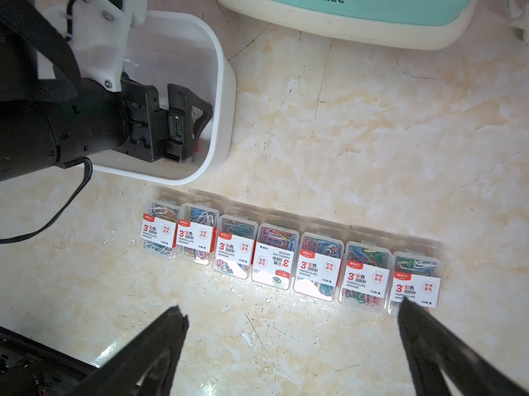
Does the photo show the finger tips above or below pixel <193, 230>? below
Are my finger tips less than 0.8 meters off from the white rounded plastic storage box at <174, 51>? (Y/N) Y
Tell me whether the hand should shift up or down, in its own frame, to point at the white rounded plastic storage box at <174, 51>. up
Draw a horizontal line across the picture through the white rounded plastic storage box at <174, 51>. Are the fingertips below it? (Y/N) Y
